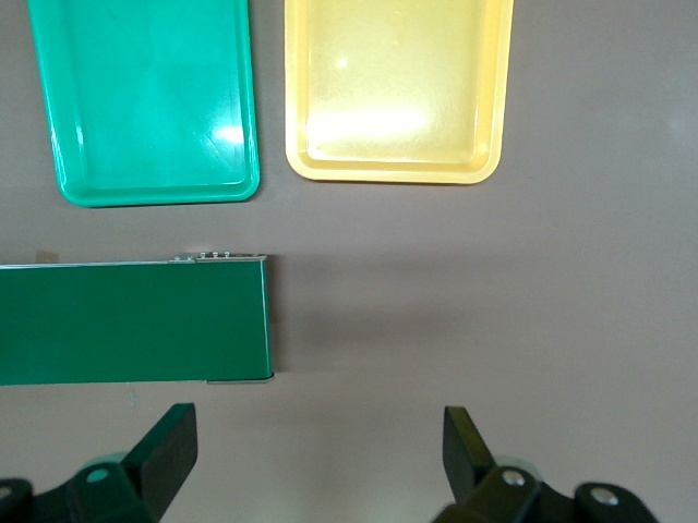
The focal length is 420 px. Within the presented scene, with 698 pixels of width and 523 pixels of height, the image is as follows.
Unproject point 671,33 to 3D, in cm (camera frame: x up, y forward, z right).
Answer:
(28.5, 51.8, 39.5)

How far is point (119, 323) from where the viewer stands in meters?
0.51

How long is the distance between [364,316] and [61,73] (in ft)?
1.60

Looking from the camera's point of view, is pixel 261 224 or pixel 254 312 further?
pixel 261 224

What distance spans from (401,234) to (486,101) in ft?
0.64

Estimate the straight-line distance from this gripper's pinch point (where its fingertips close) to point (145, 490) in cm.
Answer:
6.7

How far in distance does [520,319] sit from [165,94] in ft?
1.82

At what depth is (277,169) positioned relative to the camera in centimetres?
54.3

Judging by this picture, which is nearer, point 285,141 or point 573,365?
point 285,141

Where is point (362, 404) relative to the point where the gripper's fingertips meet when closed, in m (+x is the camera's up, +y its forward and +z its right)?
(-0.143, 0.440, 0.026)

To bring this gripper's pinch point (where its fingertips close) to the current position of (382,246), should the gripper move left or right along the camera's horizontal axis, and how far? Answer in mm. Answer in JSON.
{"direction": "right", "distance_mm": 51}

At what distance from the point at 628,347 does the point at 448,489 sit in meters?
0.33

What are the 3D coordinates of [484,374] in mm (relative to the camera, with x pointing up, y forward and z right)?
(-158, 597, 189)

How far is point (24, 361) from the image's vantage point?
1.677ft

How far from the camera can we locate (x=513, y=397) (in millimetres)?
604

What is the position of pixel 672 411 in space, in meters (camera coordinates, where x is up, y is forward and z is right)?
(-0.217, 0.612, 0.469)

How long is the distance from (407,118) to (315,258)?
0.709 ft

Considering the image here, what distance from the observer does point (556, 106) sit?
0.53 m

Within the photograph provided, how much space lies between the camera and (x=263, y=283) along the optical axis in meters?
0.51

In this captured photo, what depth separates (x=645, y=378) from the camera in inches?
23.71

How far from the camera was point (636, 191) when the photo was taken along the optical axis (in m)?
0.55

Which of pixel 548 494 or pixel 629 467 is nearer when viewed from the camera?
pixel 548 494

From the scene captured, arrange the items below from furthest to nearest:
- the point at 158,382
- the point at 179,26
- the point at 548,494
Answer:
the point at 158,382
the point at 179,26
the point at 548,494

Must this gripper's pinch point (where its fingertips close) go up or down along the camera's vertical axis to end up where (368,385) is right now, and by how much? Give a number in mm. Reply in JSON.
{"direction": "down", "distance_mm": 113}

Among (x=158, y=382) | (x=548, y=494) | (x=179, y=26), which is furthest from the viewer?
(x=158, y=382)

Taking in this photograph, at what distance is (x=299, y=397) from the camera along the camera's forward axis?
1.968 ft

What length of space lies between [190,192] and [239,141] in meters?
0.09
